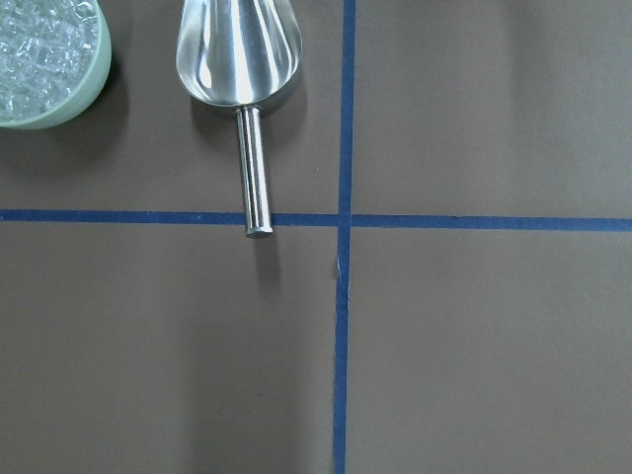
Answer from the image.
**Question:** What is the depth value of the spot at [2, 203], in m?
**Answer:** Roughly 0.383 meters

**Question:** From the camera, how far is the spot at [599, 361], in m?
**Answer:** Roughly 0.342 meters

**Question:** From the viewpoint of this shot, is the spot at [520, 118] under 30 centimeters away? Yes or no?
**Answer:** No

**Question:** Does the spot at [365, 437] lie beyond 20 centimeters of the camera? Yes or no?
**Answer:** Yes

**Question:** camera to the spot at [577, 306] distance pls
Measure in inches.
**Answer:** Roughly 13.6 inches

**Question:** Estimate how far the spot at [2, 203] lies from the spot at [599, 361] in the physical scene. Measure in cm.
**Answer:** Roughly 49.4 centimeters

